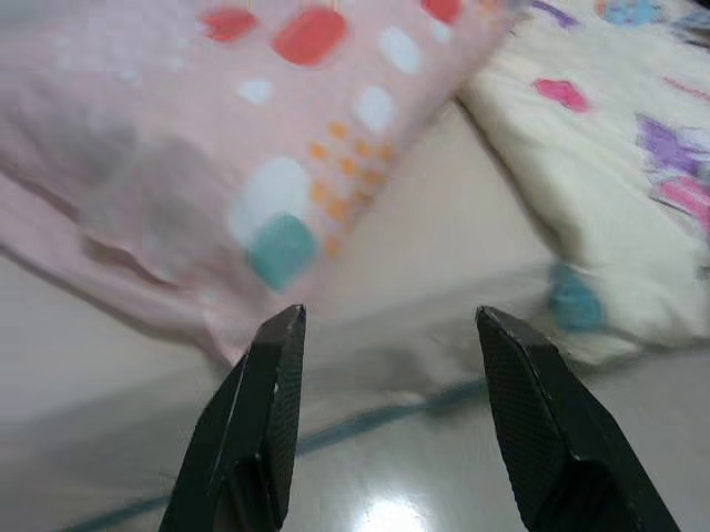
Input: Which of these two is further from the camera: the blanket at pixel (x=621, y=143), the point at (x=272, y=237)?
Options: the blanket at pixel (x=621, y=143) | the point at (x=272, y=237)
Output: the blanket at pixel (x=621, y=143)
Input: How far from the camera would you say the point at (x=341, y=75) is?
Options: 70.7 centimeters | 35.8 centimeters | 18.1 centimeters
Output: 35.8 centimeters
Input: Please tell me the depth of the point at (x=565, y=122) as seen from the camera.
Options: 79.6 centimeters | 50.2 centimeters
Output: 50.2 centimeters
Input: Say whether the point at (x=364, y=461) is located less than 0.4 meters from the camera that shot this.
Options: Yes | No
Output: No
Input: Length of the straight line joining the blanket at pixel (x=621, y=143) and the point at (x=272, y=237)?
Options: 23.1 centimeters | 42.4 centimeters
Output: 42.4 centimeters
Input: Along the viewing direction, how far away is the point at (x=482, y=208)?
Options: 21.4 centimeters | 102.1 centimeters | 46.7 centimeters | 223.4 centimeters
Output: 46.7 centimeters
